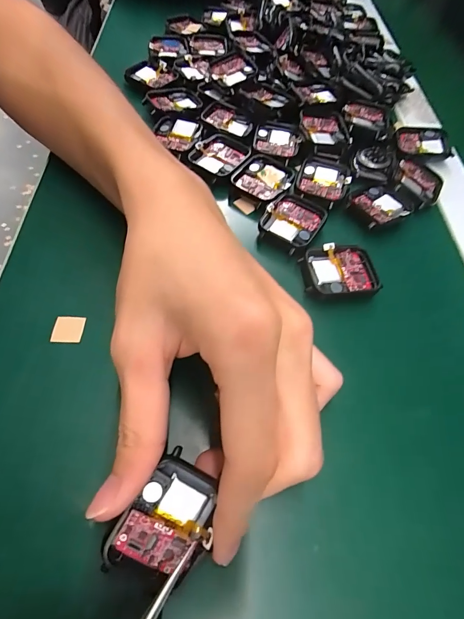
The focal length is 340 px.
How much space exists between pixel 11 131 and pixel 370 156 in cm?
164.8

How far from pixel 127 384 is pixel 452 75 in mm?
1620

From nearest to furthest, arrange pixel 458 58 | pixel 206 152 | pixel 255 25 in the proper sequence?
1. pixel 206 152
2. pixel 255 25
3. pixel 458 58

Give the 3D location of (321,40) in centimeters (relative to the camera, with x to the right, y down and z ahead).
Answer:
(8.8, -26.4, 33.1)

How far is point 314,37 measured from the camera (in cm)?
33.4

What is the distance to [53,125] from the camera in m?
0.216

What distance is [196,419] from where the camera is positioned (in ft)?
0.590

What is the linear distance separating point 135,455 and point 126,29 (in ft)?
1.856

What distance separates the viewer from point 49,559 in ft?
0.449

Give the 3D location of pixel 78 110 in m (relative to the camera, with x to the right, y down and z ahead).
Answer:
(-0.086, -0.112, 0.190)

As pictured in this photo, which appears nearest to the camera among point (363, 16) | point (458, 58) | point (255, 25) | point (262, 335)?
point (262, 335)

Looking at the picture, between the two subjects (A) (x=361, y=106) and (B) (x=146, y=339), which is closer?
(B) (x=146, y=339)

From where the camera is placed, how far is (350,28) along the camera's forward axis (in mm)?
398

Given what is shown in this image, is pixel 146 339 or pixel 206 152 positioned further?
pixel 206 152

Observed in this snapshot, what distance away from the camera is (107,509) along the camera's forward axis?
0.396 feet

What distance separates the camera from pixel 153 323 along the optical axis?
133 mm

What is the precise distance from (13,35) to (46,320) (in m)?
0.189

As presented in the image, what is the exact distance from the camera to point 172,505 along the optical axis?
5.26 inches

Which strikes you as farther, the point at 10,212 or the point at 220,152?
the point at 10,212

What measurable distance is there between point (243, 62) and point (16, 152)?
4.909 feet

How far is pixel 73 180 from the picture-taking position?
232 millimetres

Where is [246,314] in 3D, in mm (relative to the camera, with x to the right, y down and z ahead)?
(5, 2, 112)

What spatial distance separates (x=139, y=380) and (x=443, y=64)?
1587mm
